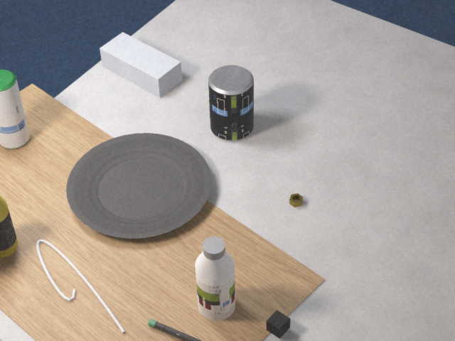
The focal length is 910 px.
How far is the cube near x=278, y=324 located from the point at x=130, y=27 (m)? Answer in JSON.
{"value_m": 1.75}
Range to the block near x=141, y=65 (m)? Answer in JSON.
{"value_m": 1.61}
As seen in the photo, which lies farther from the camera: the cube near x=278, y=324 or the point at x=1, y=57? Answer in JSON.
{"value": "point at x=1, y=57"}
Identify whichever of the bottle near x=215, y=280 and the point at x=130, y=27 lies farther from the camera. Answer in JSON.
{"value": "point at x=130, y=27"}
camera to the point at x=131, y=214 distance pls
Report lengths in m. Answer in JSON.
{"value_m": 1.42}
Determine whether the point at x=124, y=77 is located at a distance greater than 4.1 meters from the camera. Answer in JSON.
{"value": false}
